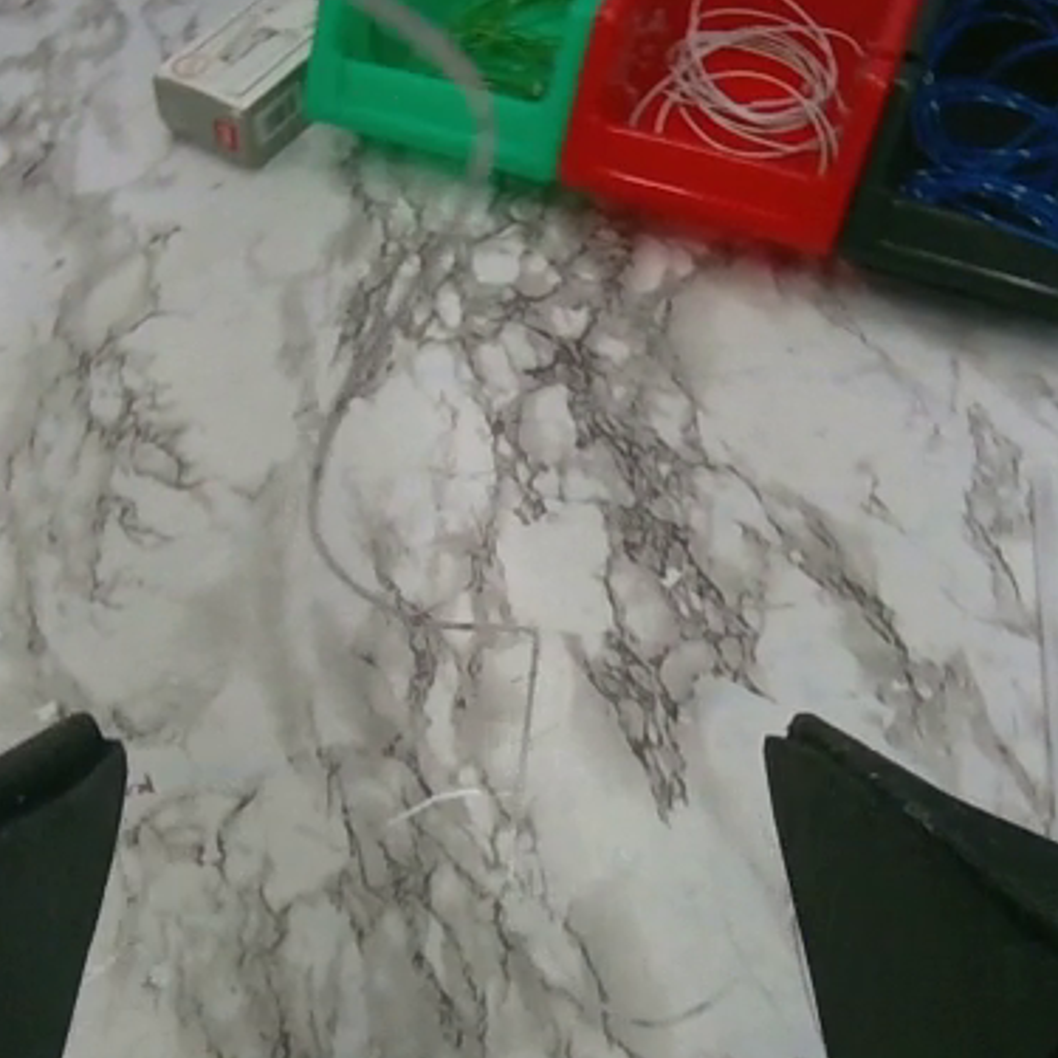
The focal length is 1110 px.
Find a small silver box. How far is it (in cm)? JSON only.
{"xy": [227, 91], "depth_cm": 49.6}
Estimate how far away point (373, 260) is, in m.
0.487
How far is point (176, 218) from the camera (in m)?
0.502
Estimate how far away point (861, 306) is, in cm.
47.3
